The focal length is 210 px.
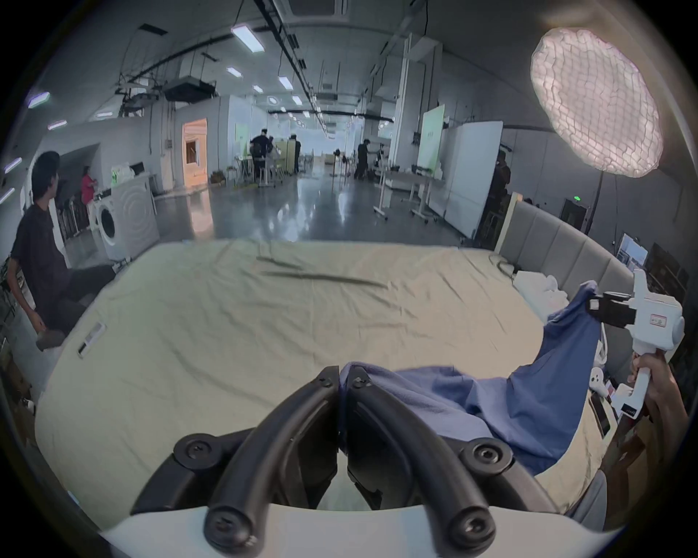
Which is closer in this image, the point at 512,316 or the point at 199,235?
the point at 512,316

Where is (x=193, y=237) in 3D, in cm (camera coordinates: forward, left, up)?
(207.7, 195.2, 54.0)

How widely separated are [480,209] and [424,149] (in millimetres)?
2114

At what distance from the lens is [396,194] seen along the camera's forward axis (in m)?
4.948

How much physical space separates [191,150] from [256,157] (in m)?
2.932

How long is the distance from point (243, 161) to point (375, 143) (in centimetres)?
418.2

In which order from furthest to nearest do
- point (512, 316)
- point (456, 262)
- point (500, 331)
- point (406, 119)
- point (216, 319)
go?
point (406, 119)
point (456, 262)
point (512, 316)
point (500, 331)
point (216, 319)

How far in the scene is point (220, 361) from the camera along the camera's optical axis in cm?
35.5

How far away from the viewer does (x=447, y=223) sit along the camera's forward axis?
11.057 ft

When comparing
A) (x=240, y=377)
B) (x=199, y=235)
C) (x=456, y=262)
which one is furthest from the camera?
(x=199, y=235)

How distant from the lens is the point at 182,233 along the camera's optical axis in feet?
7.051

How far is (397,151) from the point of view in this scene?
4.907 m

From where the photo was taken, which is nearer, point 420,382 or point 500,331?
point 420,382

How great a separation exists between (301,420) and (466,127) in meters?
3.981

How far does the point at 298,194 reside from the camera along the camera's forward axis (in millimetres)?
4047

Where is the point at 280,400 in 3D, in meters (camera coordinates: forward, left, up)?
(0.315, 0.122, -0.214)

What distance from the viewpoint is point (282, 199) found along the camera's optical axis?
363.4 cm

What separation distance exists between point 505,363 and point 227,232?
278.8 cm

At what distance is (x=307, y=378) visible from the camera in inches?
14.21

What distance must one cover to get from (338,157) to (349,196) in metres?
2.553

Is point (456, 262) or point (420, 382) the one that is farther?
point (456, 262)

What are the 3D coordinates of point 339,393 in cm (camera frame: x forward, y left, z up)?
(8.3, 0.4, -5.1)

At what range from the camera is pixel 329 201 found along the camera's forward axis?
3684 mm
